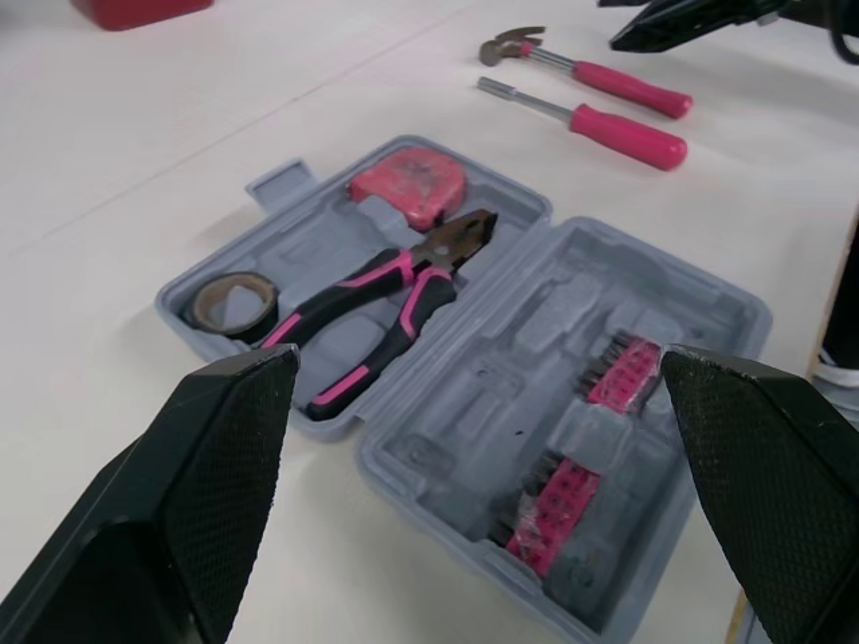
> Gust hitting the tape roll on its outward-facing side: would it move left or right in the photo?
right
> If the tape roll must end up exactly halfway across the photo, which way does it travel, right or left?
right
